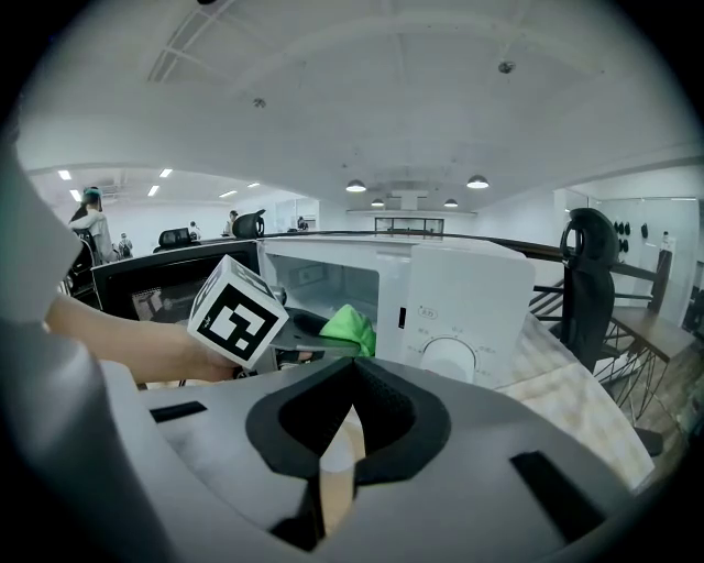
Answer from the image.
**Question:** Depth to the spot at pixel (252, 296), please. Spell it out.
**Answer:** Twelve centimetres

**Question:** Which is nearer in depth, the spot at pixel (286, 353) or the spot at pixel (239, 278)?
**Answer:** The spot at pixel (239, 278)

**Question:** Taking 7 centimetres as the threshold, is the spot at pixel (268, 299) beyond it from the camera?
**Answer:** Yes

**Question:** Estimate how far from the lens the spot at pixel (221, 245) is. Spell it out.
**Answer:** Twenty-nine centimetres

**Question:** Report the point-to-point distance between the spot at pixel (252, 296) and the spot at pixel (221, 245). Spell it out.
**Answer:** Twenty-seven centimetres

